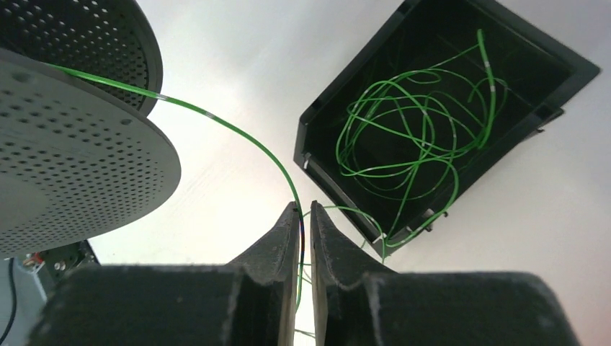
**Question:** With sorted(objs, key=lambda o: -o.x), would the black bin @ (x=434, y=30) appear before or after a detection at the image's centre column?
**Answer:** before

**Question:** If I crop the image to keep only what lies right of the gripper, will the perforated flange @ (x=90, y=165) still be in the crop?
**Answer:** no

